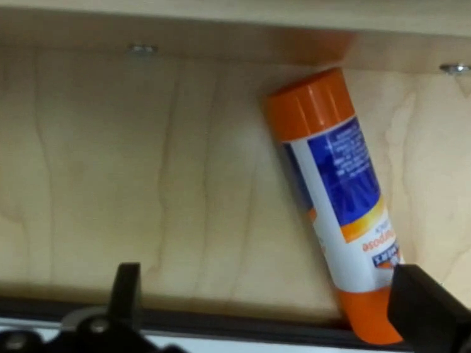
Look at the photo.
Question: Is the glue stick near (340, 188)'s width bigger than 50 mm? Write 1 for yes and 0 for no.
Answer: 0

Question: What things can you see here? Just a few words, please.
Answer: Glue stick, wooden surface, black gripper fingers

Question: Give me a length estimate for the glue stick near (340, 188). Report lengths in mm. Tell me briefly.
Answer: Judging from the image, the glue stick near (340, 188) is about 105 mm long.

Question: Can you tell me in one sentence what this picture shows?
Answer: An orange, white and blue glue stick lies on a pale wooden surface, with black gripper fingers showing at the bottom of the view.

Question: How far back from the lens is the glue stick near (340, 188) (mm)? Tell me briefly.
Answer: The camera is separated from the glue stick near (340, 188) by 161 mm.

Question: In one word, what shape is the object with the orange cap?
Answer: Cylindrical

